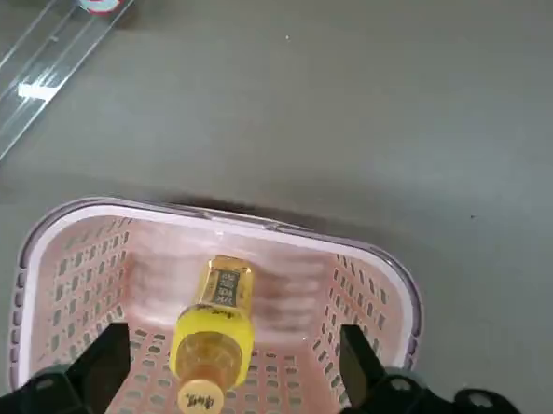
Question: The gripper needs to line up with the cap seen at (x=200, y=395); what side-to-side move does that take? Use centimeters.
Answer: left: 2.7 centimeters

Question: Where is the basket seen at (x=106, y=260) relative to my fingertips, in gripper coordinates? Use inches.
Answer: left: 5.8 inches, then down: 1.0 inches, then forward: 8.2 inches

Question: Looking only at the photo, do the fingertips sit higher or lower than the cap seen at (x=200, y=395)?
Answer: higher

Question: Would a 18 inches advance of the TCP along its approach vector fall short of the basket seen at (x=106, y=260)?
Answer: no

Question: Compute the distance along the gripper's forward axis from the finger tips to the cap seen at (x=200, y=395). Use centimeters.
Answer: about 5.5 centimeters

